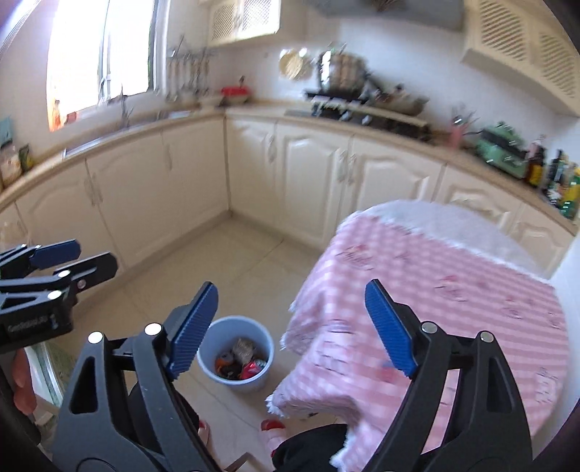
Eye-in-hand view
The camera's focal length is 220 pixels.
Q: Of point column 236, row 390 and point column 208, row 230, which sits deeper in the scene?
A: point column 208, row 230
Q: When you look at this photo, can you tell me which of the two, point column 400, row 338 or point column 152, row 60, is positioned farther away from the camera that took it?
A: point column 152, row 60
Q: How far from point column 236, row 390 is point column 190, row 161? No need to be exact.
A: 117 centimetres
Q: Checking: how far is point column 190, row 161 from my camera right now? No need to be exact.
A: 116 centimetres
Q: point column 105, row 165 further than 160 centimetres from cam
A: nope
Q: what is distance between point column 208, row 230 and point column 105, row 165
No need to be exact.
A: 87 centimetres
